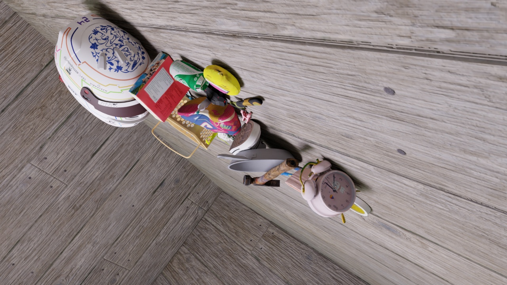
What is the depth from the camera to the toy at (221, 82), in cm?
81.3
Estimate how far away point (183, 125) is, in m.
1.129
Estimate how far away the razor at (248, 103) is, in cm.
86.6
